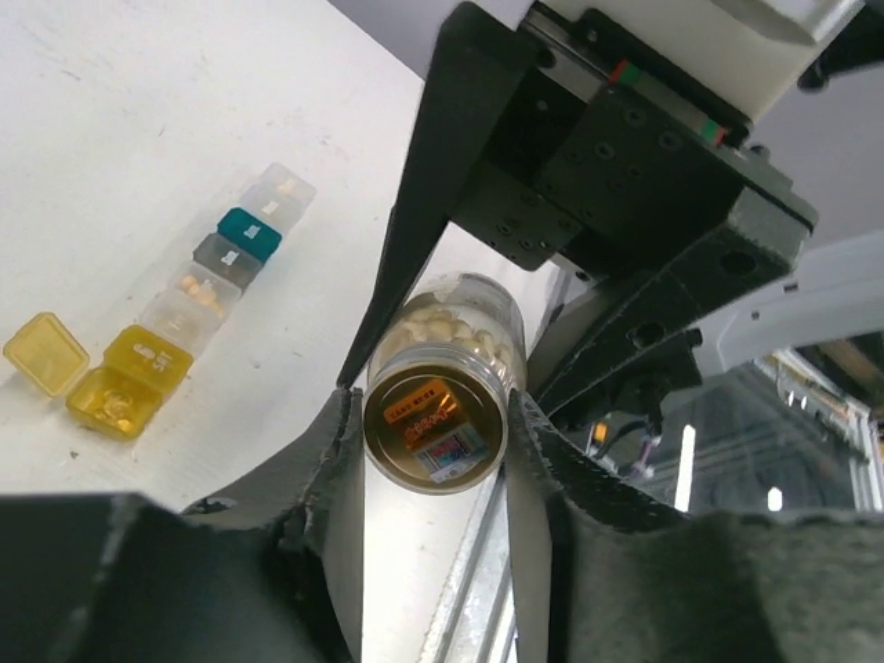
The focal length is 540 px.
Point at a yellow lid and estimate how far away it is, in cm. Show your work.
Location: (44, 351)
Endpoints: (21, 327), (75, 381)
Size in pixels = √((75 − 21)² + (381 − 327)²) = 76 px
Real size ≈ 4.0 cm
Distance from the camera = focal length × real size / size in pixels = 540 × 4.0 / 76 = 28.4 cm
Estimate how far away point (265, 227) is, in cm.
38.2
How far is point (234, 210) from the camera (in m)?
0.375
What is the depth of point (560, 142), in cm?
15.8
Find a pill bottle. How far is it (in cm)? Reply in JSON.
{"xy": [446, 365], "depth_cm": 13.7}
